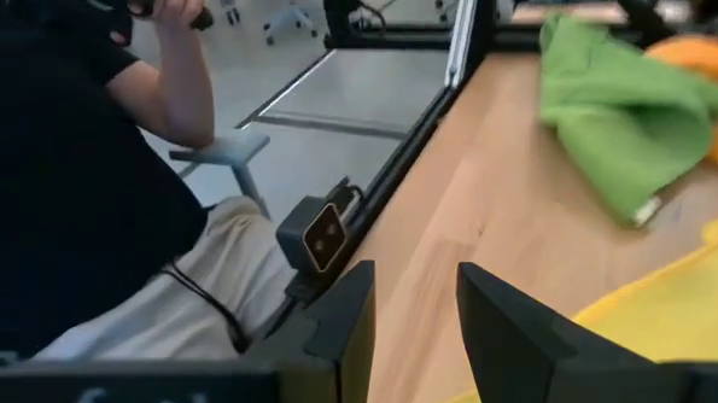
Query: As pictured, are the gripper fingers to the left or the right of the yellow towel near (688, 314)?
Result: left
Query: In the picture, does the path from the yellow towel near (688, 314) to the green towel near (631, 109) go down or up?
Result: up
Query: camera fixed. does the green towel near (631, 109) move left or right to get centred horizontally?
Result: left
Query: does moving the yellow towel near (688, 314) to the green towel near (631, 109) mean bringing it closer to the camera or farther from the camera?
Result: farther
